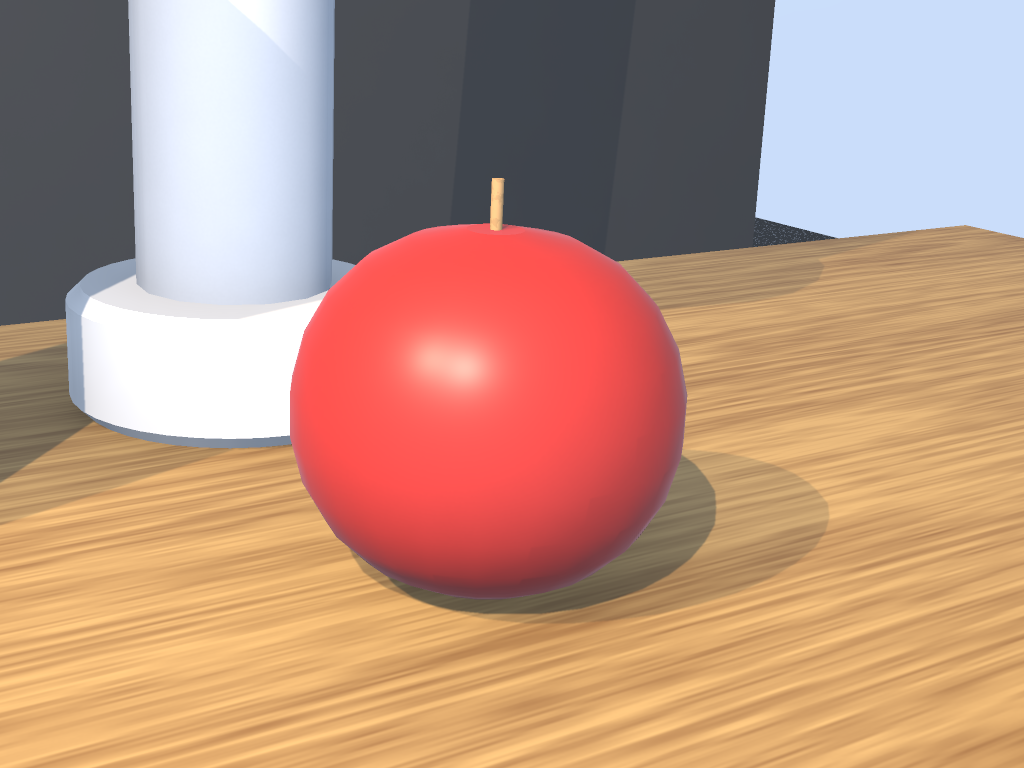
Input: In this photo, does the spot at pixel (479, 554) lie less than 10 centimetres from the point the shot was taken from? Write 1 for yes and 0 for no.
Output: 0
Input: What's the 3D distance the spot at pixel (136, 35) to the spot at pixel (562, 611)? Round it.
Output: 19 centimetres
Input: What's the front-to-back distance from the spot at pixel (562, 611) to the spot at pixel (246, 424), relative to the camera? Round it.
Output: 8 centimetres
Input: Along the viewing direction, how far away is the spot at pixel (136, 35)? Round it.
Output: 39 centimetres
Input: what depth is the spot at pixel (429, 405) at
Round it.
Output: 27 centimetres
